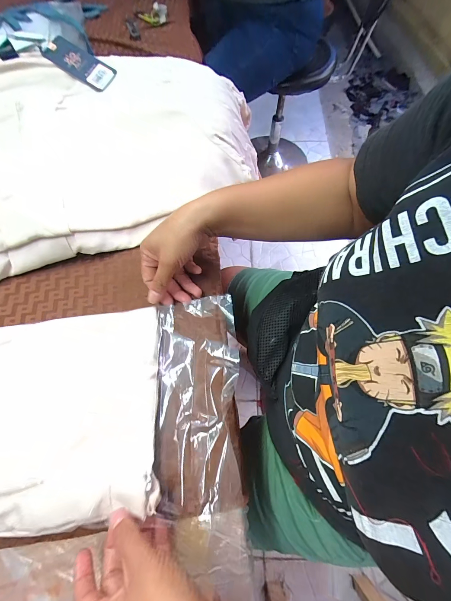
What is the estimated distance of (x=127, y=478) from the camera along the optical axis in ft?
0.791

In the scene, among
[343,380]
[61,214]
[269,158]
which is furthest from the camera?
[269,158]

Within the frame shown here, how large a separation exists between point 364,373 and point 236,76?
44.40 inches

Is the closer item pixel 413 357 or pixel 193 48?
pixel 413 357

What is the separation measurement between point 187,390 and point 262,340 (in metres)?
0.124

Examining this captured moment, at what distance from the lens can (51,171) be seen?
0.349m

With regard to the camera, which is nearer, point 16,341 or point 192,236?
point 192,236

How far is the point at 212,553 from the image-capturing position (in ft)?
0.822

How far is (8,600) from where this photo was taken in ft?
0.799

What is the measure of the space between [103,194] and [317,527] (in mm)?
522

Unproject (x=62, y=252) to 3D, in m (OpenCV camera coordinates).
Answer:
(-0.216, -0.063, 0.350)

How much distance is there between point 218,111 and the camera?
39.2 cm

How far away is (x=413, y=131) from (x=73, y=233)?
366mm

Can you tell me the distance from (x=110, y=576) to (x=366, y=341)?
0.934 ft

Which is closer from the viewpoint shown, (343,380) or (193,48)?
(343,380)

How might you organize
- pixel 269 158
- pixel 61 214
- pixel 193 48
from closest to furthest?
pixel 61 214 → pixel 193 48 → pixel 269 158

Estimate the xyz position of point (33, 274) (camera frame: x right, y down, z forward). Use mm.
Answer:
(-269, -36, 367)

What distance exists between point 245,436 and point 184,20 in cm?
97.6

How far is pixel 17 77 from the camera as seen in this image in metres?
0.392

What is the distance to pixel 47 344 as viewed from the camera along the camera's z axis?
0.317 meters

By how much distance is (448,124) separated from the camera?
153 millimetres

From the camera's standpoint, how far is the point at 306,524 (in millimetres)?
344

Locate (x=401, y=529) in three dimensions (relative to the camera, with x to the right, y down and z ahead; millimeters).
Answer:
(93, 122, 141)
